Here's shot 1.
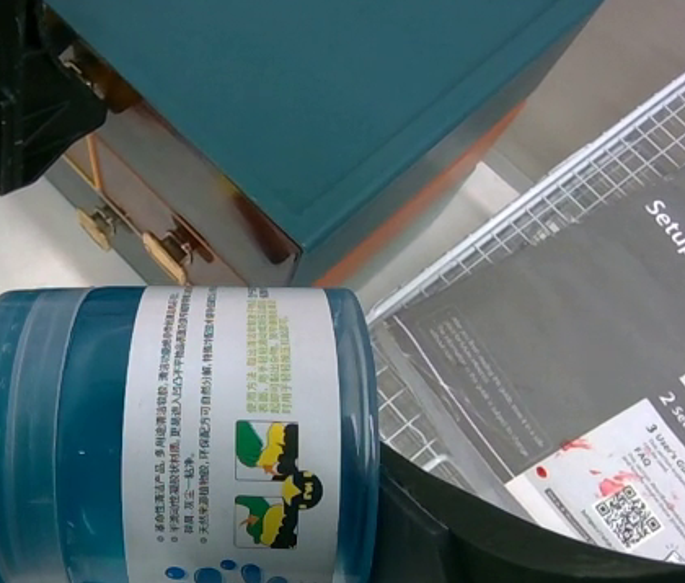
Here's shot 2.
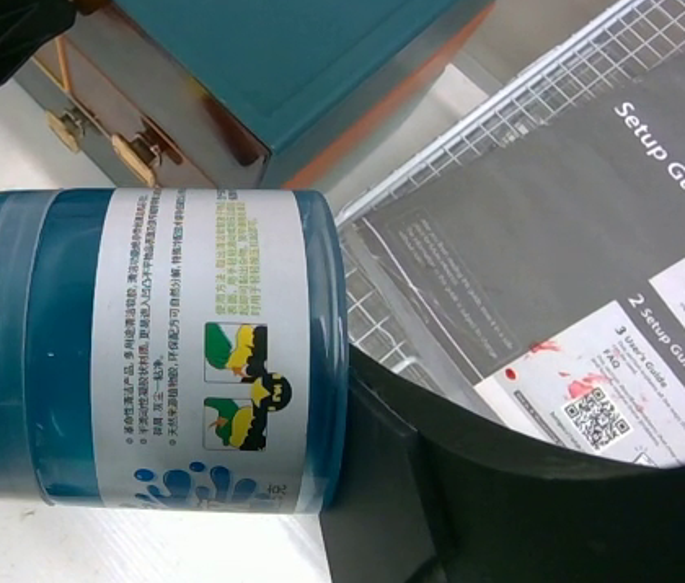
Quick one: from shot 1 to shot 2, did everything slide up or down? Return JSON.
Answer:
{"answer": "up"}
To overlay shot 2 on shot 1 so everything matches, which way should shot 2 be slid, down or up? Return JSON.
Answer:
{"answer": "down"}
